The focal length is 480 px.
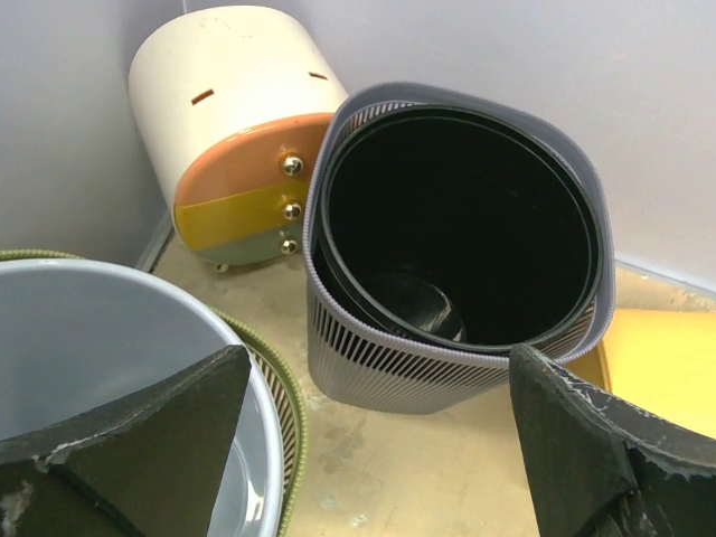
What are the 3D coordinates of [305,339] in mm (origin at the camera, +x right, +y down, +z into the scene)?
(-64, 90, 616)

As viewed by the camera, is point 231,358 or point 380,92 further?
point 380,92

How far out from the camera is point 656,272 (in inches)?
29.88

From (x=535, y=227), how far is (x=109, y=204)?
469 millimetres

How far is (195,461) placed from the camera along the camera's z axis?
112 mm

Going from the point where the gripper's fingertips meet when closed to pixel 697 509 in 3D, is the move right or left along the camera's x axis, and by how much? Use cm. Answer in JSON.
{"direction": "right", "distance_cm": 3.2}

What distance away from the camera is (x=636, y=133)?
0.575 m

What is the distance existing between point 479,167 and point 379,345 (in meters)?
0.210

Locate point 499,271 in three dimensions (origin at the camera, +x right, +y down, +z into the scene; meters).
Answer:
(0.154, 0.003, 0.511)

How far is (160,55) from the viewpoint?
0.492 m

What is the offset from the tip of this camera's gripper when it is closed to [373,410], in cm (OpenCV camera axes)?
(1.2, 14.6, 43.4)

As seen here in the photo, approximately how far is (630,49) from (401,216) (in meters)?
0.311

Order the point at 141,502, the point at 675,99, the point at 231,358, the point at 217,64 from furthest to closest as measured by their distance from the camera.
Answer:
the point at 675,99, the point at 217,64, the point at 231,358, the point at 141,502

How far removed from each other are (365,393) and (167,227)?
1.193ft

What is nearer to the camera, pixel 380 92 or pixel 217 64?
pixel 380 92

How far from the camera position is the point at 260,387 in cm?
27.1

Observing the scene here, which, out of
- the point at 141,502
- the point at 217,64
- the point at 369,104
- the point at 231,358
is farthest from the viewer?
the point at 217,64

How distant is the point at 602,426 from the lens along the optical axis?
8.0cm

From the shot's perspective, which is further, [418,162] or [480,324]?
[480,324]

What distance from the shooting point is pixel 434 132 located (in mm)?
427

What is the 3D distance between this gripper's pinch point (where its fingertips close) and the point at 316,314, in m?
0.242

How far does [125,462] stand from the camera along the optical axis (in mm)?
85

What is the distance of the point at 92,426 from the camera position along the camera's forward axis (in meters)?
0.086

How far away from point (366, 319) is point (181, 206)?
231mm

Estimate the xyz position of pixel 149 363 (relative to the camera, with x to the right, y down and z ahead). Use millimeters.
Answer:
(-140, 64, 339)

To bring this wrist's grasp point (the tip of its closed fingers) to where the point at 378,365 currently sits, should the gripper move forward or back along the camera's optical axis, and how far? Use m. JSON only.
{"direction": "forward", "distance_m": 0.234}

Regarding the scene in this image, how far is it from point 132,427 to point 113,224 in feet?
1.874
